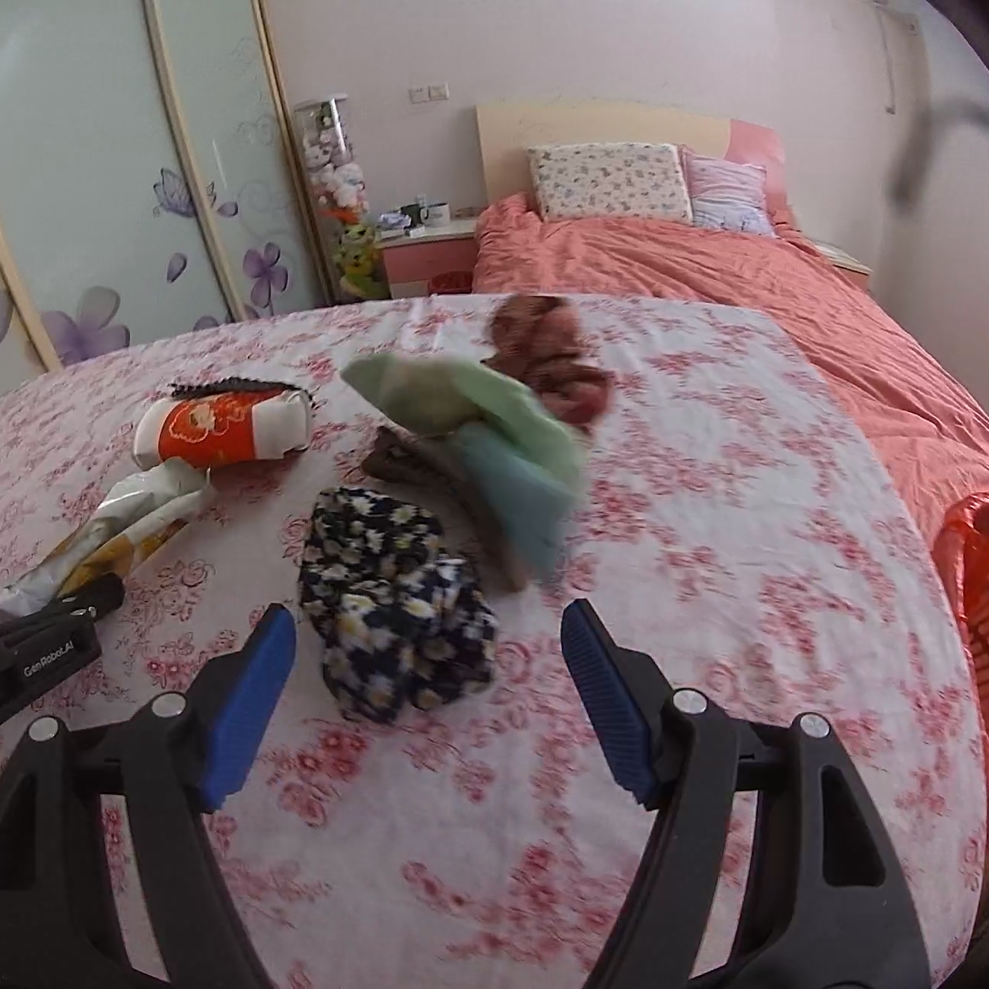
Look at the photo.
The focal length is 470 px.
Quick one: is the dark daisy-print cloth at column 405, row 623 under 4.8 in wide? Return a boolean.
True

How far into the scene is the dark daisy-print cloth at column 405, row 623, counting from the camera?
12.6 cm from the camera.

